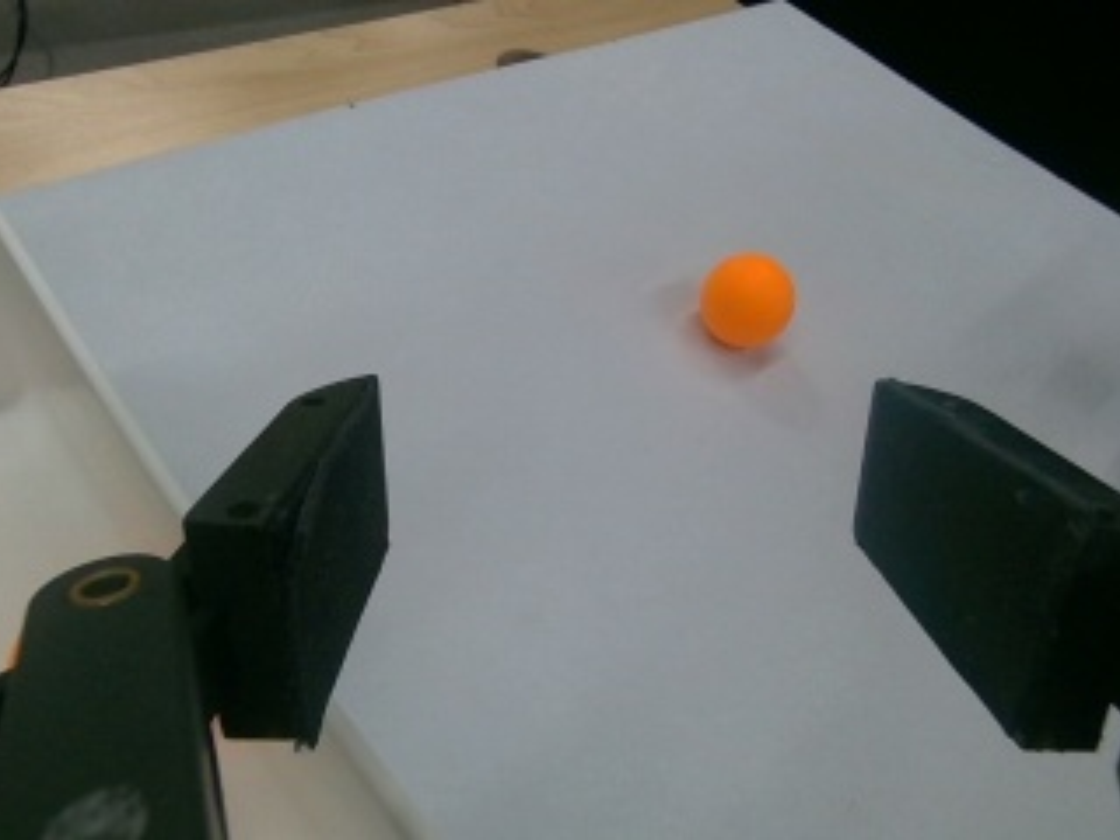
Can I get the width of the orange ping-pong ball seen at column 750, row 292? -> approximately 4 centimeters
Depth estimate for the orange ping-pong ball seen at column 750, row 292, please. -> approximately 32 centimeters
